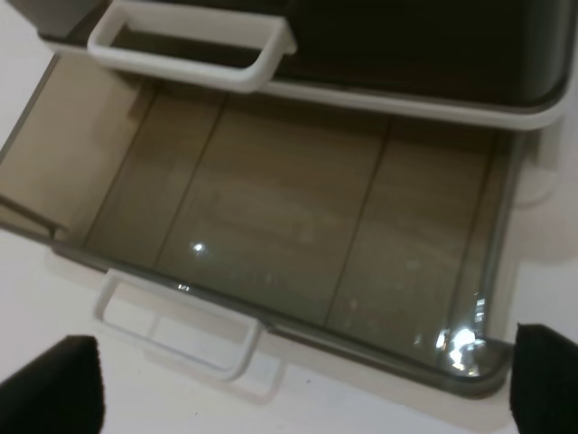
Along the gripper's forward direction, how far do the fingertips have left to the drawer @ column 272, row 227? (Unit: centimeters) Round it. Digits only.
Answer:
26
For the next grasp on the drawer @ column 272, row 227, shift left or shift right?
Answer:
left
